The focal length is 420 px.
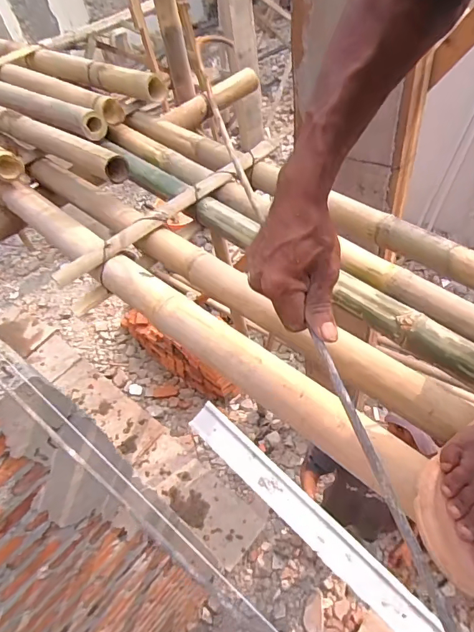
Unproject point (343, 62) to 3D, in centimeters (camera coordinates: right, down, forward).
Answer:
(8.5, -19.8, 32.4)

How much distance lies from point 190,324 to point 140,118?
628mm

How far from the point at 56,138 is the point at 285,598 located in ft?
7.020

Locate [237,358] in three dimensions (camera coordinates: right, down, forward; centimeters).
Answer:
(0.3, 5.4, 52.2)

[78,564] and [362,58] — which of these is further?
[78,564]

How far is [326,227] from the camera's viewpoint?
349mm

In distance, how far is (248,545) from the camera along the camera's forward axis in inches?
81.92

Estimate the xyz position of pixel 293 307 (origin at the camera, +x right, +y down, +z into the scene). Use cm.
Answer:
(5.0, -0.7, 35.5)

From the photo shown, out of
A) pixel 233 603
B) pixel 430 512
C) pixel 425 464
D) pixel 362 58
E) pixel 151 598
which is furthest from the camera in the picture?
pixel 233 603

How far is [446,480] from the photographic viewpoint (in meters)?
0.375

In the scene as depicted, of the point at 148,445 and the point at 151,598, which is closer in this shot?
the point at 151,598

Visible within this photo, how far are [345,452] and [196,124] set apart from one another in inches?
37.38

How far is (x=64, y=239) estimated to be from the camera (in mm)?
728

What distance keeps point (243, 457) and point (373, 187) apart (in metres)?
0.843

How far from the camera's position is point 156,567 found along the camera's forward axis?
1.418 metres

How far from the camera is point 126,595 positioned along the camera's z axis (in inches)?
53.31

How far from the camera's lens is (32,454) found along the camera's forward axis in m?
0.799

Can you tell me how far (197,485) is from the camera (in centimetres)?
228.6

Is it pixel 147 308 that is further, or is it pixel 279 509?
pixel 279 509

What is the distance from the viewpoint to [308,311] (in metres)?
0.356

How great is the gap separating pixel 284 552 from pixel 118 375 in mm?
1475

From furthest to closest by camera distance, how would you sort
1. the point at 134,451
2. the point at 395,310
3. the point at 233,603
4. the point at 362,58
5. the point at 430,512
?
the point at 134,451, the point at 233,603, the point at 395,310, the point at 430,512, the point at 362,58

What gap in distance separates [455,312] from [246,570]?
197.3 cm
